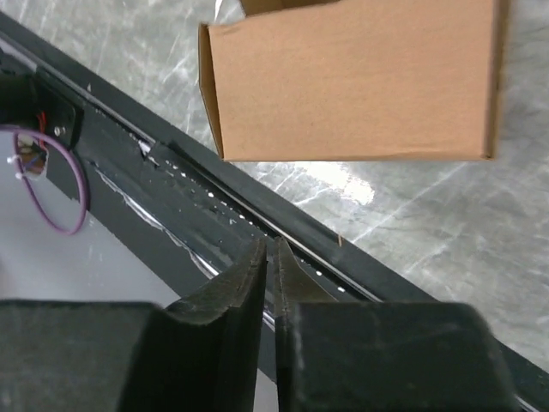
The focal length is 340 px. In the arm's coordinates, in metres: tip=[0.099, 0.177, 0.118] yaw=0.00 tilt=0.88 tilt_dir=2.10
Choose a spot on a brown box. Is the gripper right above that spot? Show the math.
Brown box: pixel (311, 79)
Spot straight below the gripper: (355, 210)
Error right in the image ~ 0.020 m, ignoring height (the point only appears left of the landing spot because of the viewpoint)
Error up in the image ~ 0.068 m
Image right, in the arm's axes = (cos(yaw), sin(yaw)) = (cos(0.00), sin(0.00)) = (1.000, 0.000)
Image up, in the arm's axes = (-sin(yaw), cos(yaw)) = (0.000, 1.000)
Move = error right * image right + error up * image up = 0.020 * (1.000, 0.000) + 0.068 * (0.000, 1.000) = (0.020, 0.068) m
New position = tip + move = (0.099, 0.177) + (0.020, 0.068) = (0.119, 0.245) m
Distance to move = sqrt(0.020**2 + 0.068**2) = 0.071 m
Lined up (within 0.02 m)? 0.071 >= 0.02, so no
